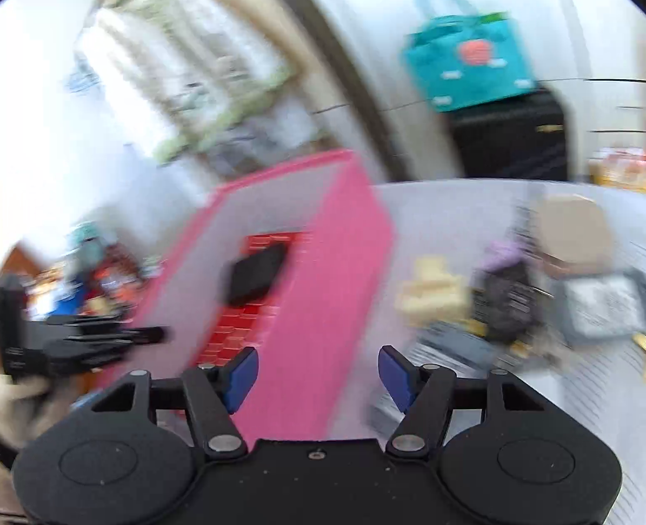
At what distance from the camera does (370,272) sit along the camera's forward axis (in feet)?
0.883

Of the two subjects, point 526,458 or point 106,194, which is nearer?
point 526,458

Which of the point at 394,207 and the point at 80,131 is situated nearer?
the point at 394,207

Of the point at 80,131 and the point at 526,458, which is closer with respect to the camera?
the point at 526,458

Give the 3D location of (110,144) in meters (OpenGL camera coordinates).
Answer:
(-0.966, 0.563, -1.106)

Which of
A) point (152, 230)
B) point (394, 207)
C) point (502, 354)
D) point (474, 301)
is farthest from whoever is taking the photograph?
point (152, 230)

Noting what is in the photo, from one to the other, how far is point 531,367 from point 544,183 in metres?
0.200

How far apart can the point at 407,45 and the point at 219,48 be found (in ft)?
1.933

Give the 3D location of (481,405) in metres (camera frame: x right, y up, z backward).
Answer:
(0.049, -0.042, -0.078)

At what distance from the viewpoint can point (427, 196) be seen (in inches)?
13.24

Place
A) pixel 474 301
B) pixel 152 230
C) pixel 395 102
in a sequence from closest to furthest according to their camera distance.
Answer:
pixel 474 301 → pixel 395 102 → pixel 152 230

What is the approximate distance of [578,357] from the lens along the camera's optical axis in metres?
0.157

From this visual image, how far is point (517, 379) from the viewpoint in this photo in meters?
0.076

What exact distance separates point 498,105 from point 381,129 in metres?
0.546

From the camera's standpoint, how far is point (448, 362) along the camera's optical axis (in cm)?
20.6

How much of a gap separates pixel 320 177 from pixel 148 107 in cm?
68.8

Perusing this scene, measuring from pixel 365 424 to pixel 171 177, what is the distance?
59.22 inches

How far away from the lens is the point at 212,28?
75.7 cm

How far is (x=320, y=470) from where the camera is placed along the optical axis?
0.048m

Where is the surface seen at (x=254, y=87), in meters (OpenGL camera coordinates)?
(-0.225, 0.587, -0.901)

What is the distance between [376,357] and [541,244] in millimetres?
168

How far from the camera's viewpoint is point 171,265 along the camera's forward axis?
322 mm

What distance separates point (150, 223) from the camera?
1312 mm
